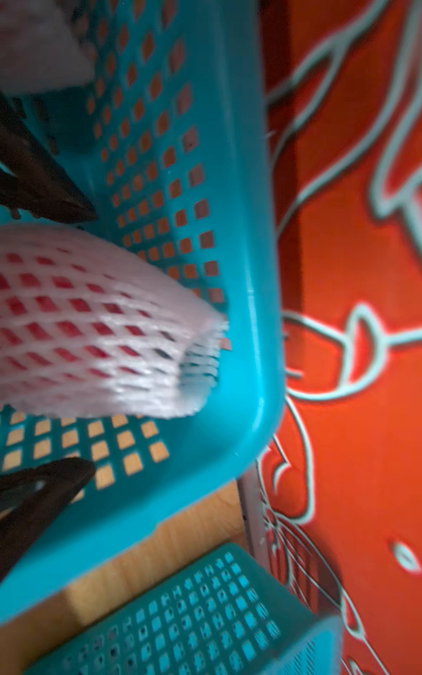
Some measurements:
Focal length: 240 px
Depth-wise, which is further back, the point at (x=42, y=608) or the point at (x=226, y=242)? The point at (x=42, y=608) is further away.
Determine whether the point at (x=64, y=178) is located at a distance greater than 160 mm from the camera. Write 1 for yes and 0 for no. 0
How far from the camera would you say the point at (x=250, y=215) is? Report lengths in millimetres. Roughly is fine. 77 mm, roughly.
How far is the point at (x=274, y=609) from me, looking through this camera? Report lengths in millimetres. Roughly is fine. About 193 mm.
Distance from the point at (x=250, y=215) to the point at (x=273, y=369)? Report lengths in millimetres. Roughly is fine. The distance is about 57 mm.
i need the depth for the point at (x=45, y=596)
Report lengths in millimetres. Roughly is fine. 76 mm, roughly.
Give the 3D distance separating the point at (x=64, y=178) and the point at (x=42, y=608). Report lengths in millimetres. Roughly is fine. approx 300 mm
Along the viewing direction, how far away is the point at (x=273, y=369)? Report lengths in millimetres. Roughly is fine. 96 mm, roughly.
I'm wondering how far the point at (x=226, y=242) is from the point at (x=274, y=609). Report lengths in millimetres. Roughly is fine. I'd say 280 mm.
